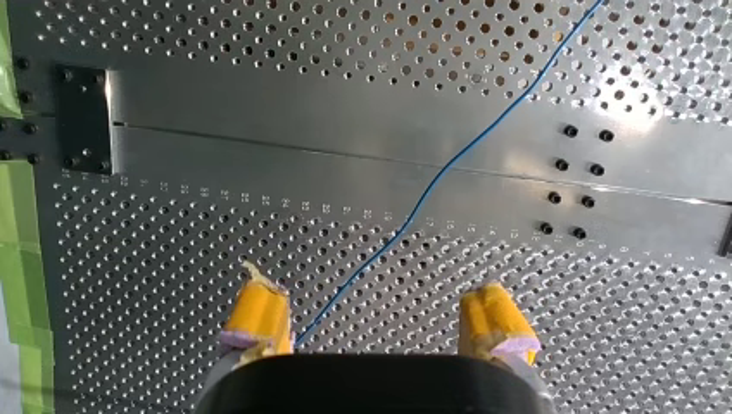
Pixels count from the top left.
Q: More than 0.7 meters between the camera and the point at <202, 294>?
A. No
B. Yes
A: A
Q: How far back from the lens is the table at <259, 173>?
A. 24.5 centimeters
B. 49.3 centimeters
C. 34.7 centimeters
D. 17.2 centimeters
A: B
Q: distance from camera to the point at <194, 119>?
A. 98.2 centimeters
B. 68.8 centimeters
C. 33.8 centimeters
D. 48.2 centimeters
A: D
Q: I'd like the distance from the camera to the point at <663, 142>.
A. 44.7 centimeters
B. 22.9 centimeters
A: A
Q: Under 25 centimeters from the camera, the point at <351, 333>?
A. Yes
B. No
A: B
